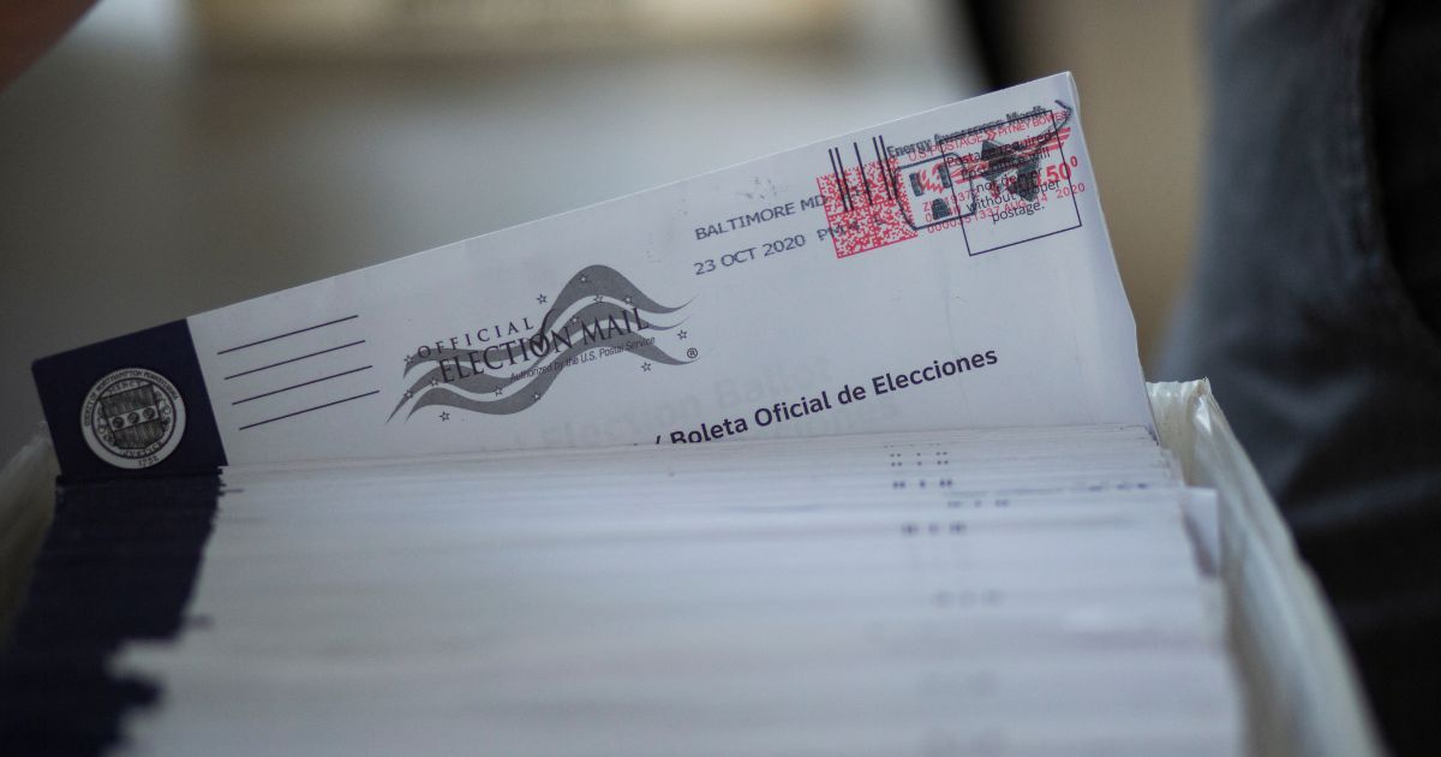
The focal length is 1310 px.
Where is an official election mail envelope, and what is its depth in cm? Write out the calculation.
Position in the image: (664, 317)
Opposite edges: (51, 412), (1105, 248)
Span in the image = √((1105 − 51)² + (412 − 248)²) = 1067 px
True span ≈ 24.3 cm
Depth = focal length × true span / span in the image = 1310 × 24.3 / 1067 = 29.8 cm
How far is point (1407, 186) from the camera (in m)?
0.380
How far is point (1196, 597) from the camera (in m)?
0.236
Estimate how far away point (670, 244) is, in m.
0.296
